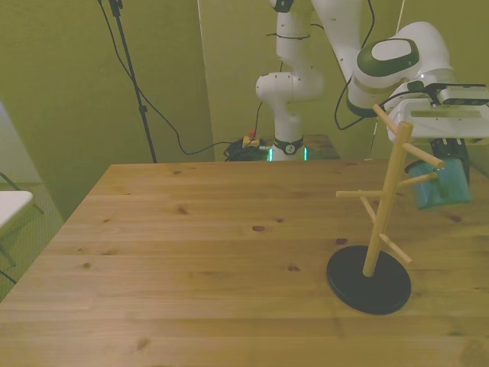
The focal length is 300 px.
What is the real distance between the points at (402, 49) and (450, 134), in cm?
18.1
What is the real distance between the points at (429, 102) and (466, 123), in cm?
7.5
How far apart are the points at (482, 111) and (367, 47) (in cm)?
24.0
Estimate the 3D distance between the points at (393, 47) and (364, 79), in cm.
7.3
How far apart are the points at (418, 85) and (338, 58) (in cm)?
24.9
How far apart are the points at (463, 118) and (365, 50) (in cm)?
21.6
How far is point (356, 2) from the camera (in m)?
0.670
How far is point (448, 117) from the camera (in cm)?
53.8
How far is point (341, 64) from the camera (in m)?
0.730
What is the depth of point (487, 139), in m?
0.554
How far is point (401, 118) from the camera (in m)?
0.525
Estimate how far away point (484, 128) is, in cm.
53.5
